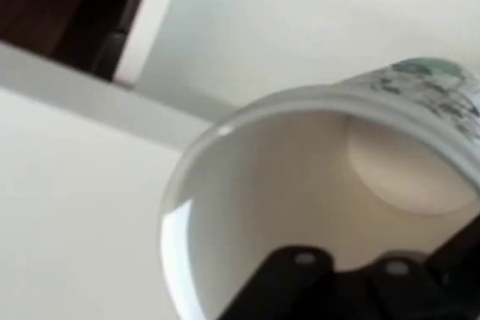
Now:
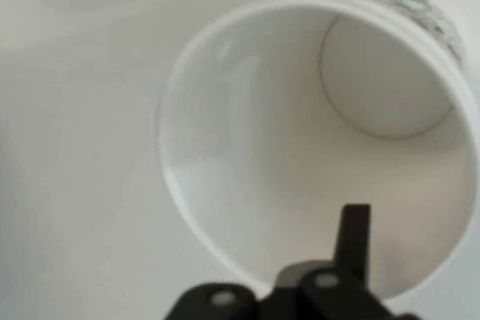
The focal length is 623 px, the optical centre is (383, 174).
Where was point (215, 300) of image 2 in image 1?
on the gripper
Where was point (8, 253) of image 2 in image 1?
out of view
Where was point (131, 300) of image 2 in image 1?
out of view
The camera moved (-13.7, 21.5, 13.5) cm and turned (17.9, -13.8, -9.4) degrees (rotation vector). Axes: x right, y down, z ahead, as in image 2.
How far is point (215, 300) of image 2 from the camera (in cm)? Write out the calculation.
In image 1: it moves with the camera, so can't triangulate
Depth by eye ≈ 11.2 cm
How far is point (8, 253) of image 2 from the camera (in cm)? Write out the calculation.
In image 1: out of view, so can't triangulate
Depth by eye ≈ 39.0 cm
